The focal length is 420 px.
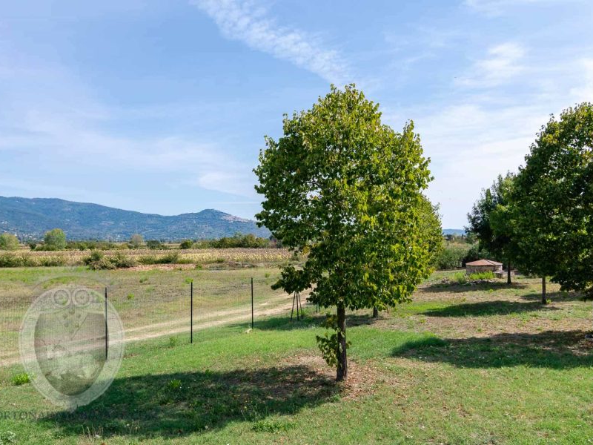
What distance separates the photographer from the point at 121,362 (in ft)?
45.3

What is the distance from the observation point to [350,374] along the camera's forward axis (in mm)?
10936

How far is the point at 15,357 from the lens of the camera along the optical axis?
50.5 feet

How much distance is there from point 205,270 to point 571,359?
51010mm

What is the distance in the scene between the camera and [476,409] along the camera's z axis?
8315 mm

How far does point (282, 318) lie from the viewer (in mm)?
22558

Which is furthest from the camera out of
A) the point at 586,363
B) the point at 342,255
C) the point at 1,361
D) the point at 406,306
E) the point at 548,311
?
the point at 406,306

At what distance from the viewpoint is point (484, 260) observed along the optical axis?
1647 inches

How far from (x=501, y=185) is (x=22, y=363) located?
35.5 m

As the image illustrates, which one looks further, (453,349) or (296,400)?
(453,349)

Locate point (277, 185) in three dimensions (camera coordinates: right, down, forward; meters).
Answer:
(-0.44, -0.87, 9.87)

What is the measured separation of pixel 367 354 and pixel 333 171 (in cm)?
645

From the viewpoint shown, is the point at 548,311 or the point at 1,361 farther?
the point at 548,311

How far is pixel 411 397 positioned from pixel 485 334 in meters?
8.21

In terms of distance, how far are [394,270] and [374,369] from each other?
10.7 ft

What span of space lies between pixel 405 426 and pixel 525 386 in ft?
12.5

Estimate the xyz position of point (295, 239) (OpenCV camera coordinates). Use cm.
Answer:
(-2, 38, 959)

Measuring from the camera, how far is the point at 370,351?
1341 cm

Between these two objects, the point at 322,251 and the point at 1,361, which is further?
the point at 1,361

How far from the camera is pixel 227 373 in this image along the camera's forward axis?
11.5m

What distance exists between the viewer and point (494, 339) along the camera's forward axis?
14.9m

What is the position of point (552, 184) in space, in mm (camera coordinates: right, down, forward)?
(8794, -1311, 14210)

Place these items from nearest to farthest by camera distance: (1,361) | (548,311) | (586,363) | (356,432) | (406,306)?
(356,432) < (586,363) < (1,361) < (548,311) < (406,306)
